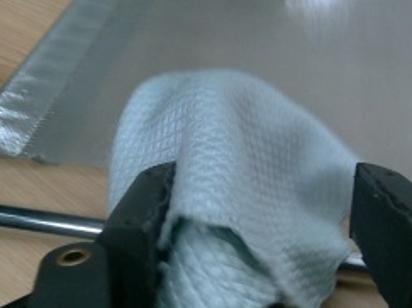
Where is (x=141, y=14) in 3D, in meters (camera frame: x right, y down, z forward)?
(-0.038, -0.084, 0.231)

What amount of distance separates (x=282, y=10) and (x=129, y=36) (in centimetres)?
9.2

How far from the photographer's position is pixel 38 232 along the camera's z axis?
138 mm

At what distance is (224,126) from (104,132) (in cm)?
8.8

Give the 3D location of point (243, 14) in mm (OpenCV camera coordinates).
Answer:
(23, -84, 224)

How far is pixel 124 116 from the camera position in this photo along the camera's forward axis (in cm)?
12.8

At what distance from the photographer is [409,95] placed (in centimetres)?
16.9

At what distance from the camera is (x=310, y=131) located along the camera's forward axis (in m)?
0.111

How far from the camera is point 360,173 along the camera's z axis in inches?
3.55

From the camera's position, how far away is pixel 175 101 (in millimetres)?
117

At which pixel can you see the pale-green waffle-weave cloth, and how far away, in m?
(243,163), 0.093 m

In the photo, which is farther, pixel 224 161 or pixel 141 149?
pixel 141 149

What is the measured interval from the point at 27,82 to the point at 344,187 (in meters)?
0.164

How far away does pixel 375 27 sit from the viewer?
20.6 cm

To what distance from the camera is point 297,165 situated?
0.334ft

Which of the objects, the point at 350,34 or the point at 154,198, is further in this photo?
the point at 350,34

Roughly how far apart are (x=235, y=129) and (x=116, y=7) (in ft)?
0.579

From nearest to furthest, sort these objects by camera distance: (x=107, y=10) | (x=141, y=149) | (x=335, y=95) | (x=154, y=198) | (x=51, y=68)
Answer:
1. (x=154, y=198)
2. (x=141, y=149)
3. (x=335, y=95)
4. (x=51, y=68)
5. (x=107, y=10)
